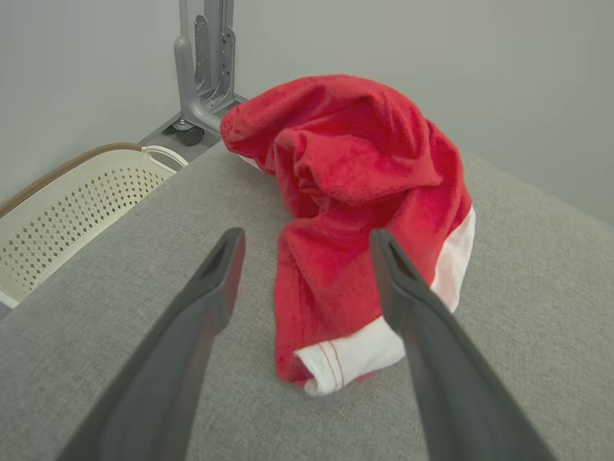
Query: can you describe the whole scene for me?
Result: a crumpled red cloth item with white trim lies on a grey surface, with two dark gripper fingers reaching in from the bottom. a cream basket with small holes sits off to the left, and there's a pale wall behind with a grey metal frame near the top left.
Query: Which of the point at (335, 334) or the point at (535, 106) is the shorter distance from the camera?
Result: the point at (335, 334)
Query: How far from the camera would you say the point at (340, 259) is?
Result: approximately 18.0 cm
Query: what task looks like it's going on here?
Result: probably folding or picking up laundry
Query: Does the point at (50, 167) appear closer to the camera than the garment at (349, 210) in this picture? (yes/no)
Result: no
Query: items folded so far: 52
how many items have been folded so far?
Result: 52 items
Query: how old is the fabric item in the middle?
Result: i can't tell its age from a photo.
